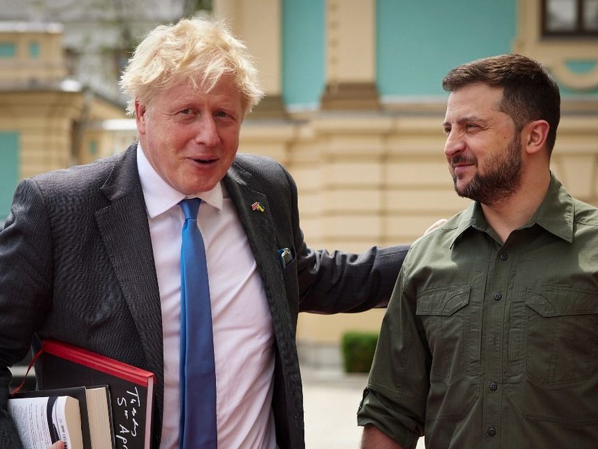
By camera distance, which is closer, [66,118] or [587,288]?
[587,288]

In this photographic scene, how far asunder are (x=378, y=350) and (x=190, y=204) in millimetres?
746

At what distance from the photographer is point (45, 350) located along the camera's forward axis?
2.93 metres

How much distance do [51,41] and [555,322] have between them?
69.2ft

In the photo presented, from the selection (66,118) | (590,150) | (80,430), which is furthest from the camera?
(66,118)

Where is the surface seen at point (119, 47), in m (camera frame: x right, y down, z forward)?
(-5.75, -5.66, 33.04)

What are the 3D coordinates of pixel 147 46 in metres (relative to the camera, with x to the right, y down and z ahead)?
(-0.42, -0.50, 2.89)

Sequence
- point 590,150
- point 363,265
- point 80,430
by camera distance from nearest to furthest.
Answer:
point 80,430
point 363,265
point 590,150

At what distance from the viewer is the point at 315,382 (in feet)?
41.8

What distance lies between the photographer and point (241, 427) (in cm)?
300

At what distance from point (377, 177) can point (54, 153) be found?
35.5ft

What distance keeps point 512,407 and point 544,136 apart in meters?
0.80

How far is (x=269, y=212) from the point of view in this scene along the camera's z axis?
332cm

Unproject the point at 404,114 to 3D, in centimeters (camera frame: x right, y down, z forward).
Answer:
(141, -146, 1378)

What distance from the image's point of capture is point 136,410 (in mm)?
2737

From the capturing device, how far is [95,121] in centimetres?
2483

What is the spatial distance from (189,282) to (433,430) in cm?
85

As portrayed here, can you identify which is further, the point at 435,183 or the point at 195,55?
the point at 435,183

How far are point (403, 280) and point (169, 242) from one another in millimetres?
732

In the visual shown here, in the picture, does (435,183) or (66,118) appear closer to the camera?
(435,183)

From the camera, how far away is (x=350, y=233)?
13882mm

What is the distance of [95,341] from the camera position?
2852mm

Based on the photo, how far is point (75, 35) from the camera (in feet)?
130
